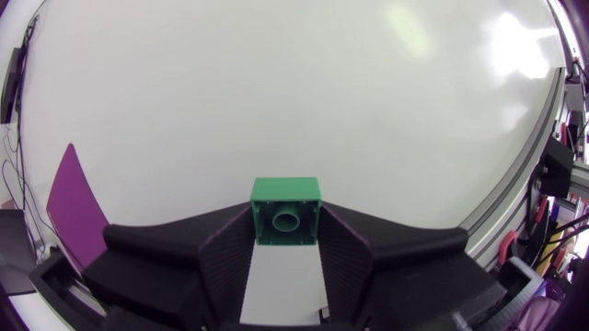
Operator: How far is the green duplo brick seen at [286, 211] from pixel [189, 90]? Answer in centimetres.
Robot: 12.1
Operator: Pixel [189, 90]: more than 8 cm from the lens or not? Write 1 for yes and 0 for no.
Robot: 1
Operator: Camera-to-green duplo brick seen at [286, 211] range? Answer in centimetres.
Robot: 9.2
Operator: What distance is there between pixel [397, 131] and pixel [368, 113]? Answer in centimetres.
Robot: 2.8
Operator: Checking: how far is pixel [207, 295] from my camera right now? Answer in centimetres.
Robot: 4.2
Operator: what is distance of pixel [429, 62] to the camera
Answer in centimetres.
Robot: 13.8
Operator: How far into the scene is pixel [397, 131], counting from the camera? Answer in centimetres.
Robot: 14.6
